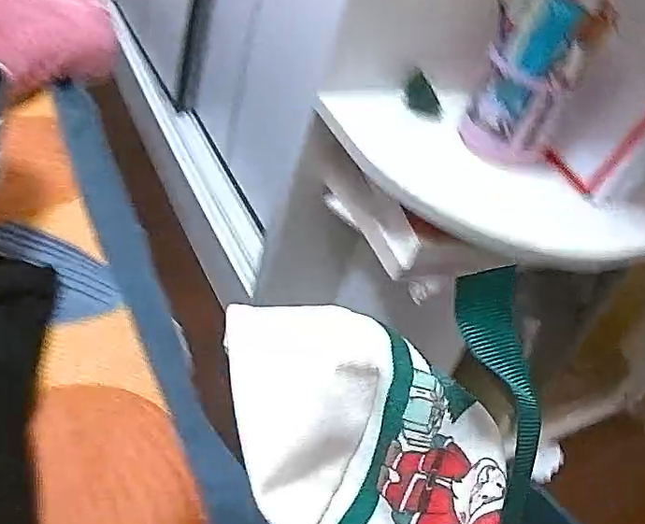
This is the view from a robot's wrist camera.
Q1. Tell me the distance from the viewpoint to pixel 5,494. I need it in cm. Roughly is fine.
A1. 34 centimeters.

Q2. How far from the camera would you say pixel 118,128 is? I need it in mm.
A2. 1317 millimeters.

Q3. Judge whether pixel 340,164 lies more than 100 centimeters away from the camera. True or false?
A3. False.

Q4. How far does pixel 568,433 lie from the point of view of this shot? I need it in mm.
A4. 986 millimeters.

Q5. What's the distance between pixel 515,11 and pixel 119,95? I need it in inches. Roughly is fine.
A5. 39 inches.

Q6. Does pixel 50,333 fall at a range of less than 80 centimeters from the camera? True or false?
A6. True.

